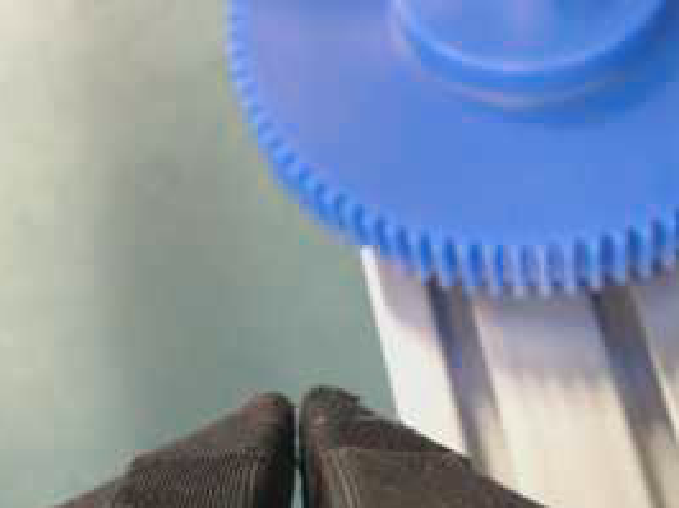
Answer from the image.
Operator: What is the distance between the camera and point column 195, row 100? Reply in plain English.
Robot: Point column 195, row 100 appears at a camera distance of 39.2 centimeters.
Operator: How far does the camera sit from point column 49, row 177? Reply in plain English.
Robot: Point column 49, row 177 lies at roughly 38.8 centimeters from the camera.
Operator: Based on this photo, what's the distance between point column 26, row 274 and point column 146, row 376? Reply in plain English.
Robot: The actual distance between point column 26, row 274 and point column 146, row 376 is close to 4.1 centimeters.
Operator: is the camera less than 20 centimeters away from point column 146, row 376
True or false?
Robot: False.
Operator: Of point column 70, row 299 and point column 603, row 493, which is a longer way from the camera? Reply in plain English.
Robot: Out of point column 70, row 299 and point column 603, row 493, the one further from the camera is point column 70, row 299.
